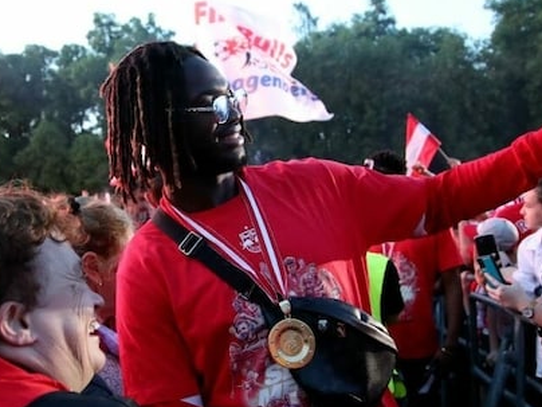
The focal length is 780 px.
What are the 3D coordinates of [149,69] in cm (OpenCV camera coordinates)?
(-34, -38, 221)

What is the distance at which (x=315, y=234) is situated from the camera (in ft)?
6.86

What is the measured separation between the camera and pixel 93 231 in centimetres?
315

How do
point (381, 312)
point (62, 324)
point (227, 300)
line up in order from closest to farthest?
1. point (62, 324)
2. point (227, 300)
3. point (381, 312)

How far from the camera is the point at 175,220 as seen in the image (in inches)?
83.1

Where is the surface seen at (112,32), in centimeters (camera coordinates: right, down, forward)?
(-1064, -1140, 5218)

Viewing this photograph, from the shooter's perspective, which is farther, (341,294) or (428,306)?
(428,306)

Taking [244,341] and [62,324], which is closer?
[62,324]

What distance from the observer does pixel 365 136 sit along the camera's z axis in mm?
40790

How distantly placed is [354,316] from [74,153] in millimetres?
41762

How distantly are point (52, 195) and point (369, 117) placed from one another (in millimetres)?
38556

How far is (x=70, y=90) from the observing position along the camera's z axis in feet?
154

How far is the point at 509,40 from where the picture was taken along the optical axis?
43446 mm

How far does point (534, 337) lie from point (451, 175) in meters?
2.22

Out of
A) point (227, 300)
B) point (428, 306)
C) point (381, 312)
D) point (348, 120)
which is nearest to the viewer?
point (227, 300)

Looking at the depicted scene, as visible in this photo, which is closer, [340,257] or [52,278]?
[52,278]

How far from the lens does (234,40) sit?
843cm

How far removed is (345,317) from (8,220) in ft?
2.76

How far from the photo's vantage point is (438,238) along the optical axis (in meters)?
4.69

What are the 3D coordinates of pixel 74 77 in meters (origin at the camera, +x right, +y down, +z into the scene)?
(-11.53, -7.40, 45.65)

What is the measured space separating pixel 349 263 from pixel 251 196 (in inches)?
12.8

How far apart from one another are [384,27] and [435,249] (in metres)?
50.8

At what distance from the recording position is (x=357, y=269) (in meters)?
2.20
